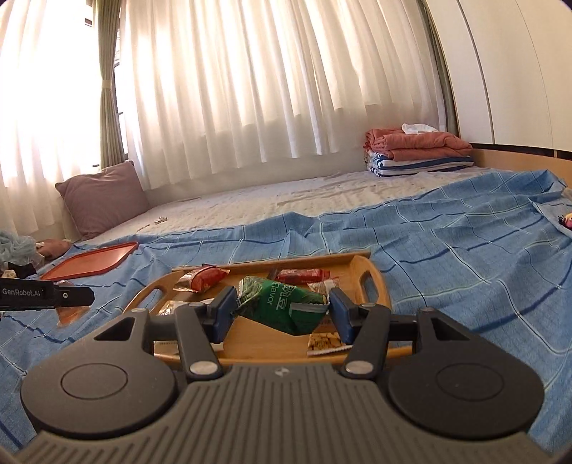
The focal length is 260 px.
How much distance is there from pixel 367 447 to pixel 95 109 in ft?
6.788

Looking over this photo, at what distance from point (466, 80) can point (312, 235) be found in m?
1.278

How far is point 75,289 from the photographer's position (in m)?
0.161

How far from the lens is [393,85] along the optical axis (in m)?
1.436

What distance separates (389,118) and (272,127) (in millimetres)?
752

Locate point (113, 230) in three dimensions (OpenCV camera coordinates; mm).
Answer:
(-942, 16, 1278)

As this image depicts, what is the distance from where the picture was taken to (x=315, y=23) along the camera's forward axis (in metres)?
1.329

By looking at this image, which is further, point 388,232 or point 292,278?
point 388,232

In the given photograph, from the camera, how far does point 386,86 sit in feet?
4.745

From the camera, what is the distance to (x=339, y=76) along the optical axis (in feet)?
4.755

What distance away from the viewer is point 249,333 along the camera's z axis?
0.308 meters

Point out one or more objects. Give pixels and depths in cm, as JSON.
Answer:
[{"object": "green snack packet", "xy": [282, 303], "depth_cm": 13.2}]

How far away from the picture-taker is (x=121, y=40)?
139.1 centimetres

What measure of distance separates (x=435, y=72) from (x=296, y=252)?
166.8 cm

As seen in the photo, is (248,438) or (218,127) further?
(218,127)

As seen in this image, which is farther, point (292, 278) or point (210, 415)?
point (292, 278)

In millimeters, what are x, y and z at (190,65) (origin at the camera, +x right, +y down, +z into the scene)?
(-611, -1075, 1463)

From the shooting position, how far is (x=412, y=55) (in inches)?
52.57
